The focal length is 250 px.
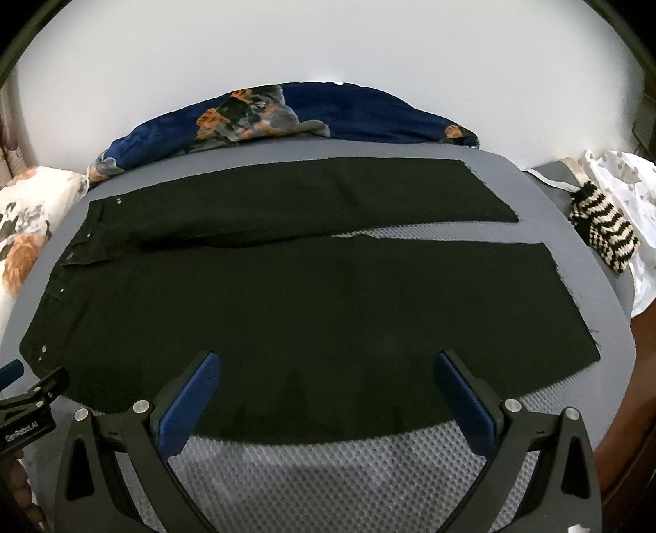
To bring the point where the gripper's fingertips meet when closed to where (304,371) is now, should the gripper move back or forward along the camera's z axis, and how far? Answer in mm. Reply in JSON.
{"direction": "forward", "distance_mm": 52}

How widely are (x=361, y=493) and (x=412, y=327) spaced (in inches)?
5.50

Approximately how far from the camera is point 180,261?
25.2cm

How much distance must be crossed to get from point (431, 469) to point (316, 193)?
0.334 meters

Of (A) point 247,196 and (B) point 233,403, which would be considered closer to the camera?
(B) point 233,403

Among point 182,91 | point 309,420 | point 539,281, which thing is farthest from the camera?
point 182,91

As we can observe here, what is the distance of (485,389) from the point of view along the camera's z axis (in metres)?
0.070

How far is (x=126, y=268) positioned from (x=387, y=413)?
0.327 m

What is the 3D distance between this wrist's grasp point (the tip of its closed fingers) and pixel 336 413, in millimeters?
67

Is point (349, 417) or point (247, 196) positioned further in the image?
point (247, 196)

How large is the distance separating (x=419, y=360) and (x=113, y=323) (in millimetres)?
305

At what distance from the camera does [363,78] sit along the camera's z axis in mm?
441

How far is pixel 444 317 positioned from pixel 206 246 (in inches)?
10.24

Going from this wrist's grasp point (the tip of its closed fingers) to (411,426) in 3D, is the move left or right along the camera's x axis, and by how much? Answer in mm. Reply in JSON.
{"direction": "right", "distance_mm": 60}

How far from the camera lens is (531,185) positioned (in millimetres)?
409

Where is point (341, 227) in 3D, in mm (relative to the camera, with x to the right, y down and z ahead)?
(17, -57, 286)

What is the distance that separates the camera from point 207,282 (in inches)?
9.24

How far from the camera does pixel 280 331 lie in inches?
7.98

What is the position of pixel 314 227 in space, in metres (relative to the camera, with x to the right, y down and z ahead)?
(-0.014, -0.057, 0.284)

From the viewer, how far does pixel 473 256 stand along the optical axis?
10.13 inches

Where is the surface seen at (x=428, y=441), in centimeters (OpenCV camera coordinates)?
(7.3, 11.8, 14.3)

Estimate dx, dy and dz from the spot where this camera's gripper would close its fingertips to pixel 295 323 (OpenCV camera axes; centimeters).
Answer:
(-2.7, 0.2, 7.8)

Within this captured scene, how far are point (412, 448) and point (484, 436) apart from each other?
0.358ft

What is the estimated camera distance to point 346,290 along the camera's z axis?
22.9 cm

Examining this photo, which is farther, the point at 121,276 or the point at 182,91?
the point at 182,91

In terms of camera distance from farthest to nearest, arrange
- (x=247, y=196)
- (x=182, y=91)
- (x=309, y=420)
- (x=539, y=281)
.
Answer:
(x=182, y=91)
(x=247, y=196)
(x=539, y=281)
(x=309, y=420)

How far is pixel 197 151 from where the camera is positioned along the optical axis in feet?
1.537
